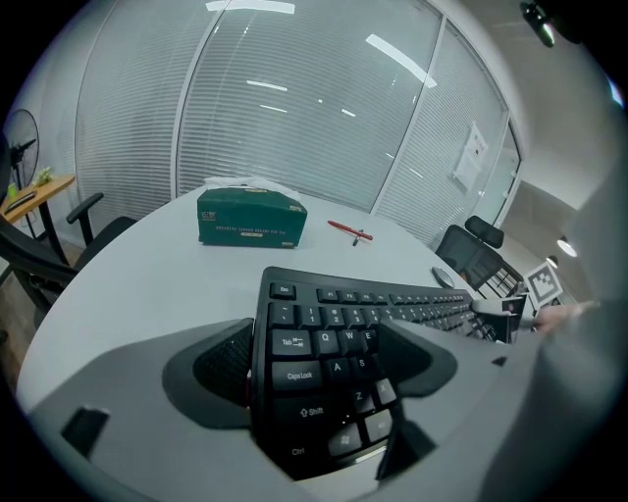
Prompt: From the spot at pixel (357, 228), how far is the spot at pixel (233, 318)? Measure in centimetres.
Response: About 44.4 centimetres.

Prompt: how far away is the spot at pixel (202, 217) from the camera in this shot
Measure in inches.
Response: Approximately 6.5 inches.

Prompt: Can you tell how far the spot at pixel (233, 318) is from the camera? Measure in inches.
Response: Somewhere near 5.0 inches.

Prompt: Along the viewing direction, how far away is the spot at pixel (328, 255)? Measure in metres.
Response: That's 0.282 metres.

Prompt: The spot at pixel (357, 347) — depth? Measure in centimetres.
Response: Estimated at 8.8 centimetres.

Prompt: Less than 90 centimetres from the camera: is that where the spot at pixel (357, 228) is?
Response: Yes

